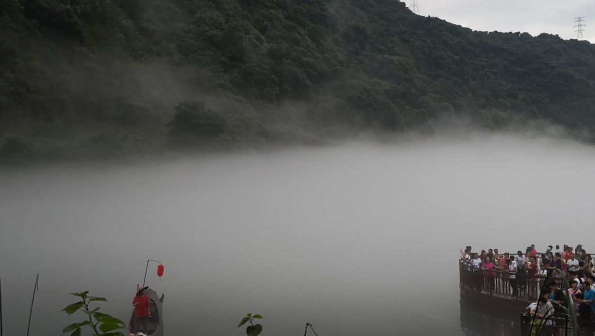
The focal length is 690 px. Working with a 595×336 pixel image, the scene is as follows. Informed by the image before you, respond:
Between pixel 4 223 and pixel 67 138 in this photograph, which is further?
pixel 67 138

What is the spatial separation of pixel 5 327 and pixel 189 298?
6769 mm

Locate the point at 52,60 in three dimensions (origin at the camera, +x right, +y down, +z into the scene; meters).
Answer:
(-19.75, -8.65, 55.14)

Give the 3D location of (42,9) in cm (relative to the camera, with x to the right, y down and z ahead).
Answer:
(-2098, -1302, 5609)

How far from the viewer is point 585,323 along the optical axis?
9637mm

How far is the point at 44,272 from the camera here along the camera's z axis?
32.8 meters

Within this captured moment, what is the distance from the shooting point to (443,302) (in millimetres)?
24341

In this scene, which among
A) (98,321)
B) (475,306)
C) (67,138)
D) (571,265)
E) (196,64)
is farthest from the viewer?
(196,64)

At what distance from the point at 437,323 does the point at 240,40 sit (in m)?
53.2

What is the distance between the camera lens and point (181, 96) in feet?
202

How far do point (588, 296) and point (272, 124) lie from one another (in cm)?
5023

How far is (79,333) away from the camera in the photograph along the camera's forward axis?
2295mm

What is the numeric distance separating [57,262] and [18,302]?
9.46 m

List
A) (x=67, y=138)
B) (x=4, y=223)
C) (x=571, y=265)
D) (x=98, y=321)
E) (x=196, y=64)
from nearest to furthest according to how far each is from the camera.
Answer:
(x=98, y=321) < (x=571, y=265) < (x=4, y=223) < (x=67, y=138) < (x=196, y=64)

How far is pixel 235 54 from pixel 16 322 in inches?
1979

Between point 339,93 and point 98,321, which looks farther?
point 339,93

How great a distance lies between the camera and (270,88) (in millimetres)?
67672

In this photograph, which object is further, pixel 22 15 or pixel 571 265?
pixel 22 15

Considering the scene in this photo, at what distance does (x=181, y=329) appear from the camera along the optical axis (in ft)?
66.3

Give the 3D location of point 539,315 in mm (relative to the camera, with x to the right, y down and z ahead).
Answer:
(3477, 2117, 10099)

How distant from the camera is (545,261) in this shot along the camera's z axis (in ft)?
59.4

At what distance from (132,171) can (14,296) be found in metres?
22.8

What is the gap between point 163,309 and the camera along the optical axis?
24.0 metres
